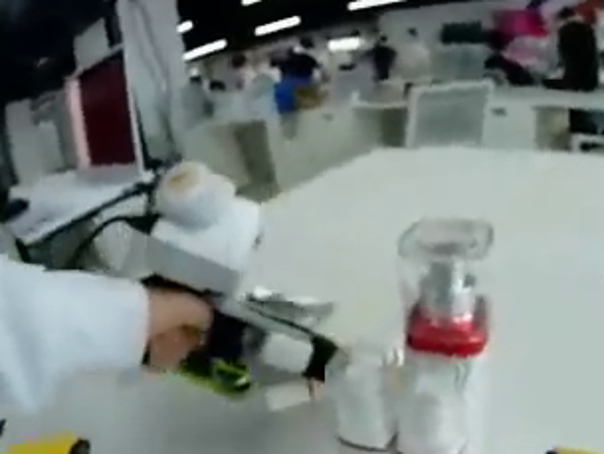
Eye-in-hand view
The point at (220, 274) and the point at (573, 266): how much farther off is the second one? 15.7 cm
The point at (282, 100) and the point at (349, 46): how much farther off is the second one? 138.3 cm
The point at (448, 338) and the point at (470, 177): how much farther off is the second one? 63.1 cm
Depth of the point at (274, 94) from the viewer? 304.8 cm
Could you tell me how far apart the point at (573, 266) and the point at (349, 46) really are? 453.3 cm
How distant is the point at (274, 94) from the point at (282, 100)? 7.8 cm
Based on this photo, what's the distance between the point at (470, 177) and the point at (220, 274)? 67.6 cm
